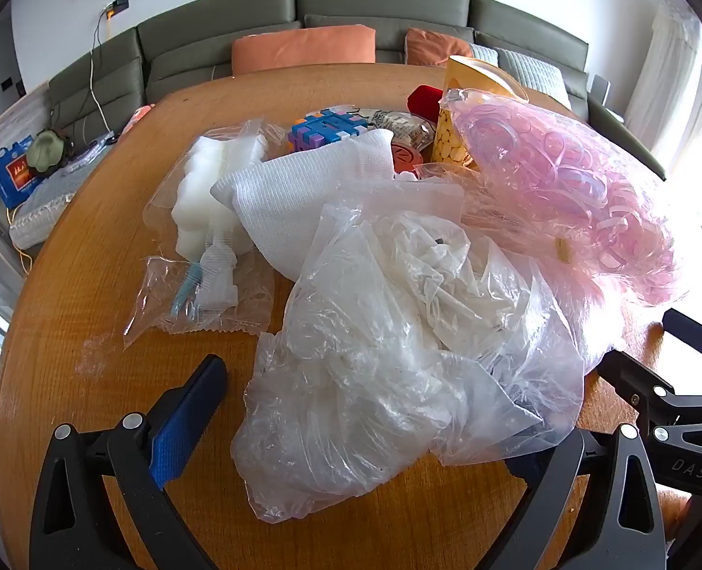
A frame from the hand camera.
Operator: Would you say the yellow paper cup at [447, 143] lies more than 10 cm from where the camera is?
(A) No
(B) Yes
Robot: (B)
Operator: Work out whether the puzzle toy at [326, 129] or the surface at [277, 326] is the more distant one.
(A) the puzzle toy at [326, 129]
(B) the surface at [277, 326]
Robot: (A)
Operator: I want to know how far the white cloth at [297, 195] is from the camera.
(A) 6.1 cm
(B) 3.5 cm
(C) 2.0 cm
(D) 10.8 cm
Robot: (D)
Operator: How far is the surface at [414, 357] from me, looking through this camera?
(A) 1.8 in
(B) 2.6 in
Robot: (B)
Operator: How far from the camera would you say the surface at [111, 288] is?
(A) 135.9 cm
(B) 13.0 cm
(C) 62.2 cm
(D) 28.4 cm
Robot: (B)
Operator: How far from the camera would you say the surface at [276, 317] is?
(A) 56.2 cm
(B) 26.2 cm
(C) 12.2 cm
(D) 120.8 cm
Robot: (C)
